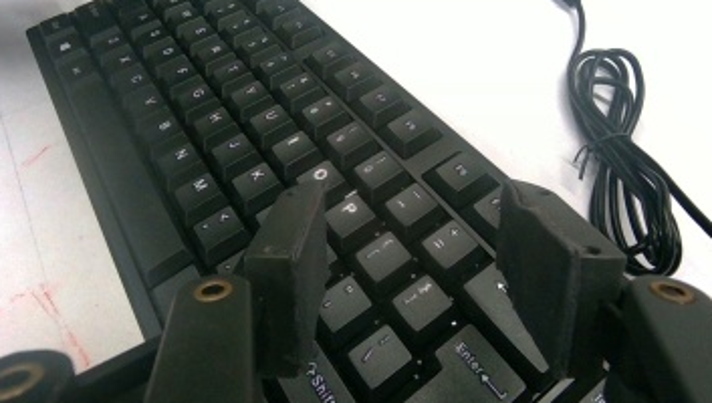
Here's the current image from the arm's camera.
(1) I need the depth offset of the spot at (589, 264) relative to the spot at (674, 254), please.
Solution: -6.5 centimeters
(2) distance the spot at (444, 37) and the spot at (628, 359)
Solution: 20.4 centimeters
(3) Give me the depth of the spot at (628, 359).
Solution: 6.4 centimeters
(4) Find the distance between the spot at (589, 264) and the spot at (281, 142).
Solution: 12.5 centimeters
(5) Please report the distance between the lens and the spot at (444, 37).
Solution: 23.3 centimeters
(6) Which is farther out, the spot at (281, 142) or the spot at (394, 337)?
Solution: the spot at (281, 142)
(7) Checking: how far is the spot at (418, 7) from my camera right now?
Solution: 25.1 centimeters
